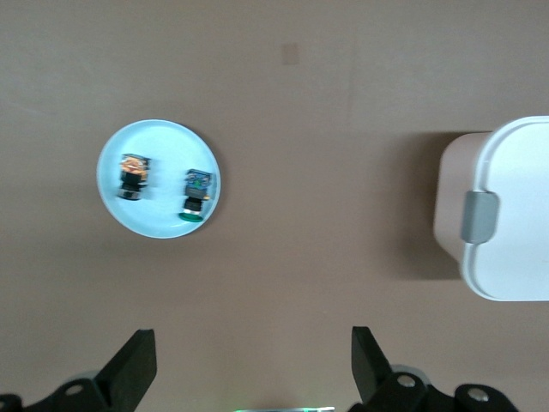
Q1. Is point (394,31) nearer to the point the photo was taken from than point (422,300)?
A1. Yep.

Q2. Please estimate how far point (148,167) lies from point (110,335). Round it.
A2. 31 cm.

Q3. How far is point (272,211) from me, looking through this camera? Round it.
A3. 54 cm.

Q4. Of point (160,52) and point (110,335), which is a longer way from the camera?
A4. Point (110,335).

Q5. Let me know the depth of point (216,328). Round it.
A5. 59 cm.

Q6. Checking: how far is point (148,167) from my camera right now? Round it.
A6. 51 cm.

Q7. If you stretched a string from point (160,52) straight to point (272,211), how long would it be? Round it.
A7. 29 cm.

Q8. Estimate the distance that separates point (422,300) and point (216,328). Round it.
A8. 37 cm.

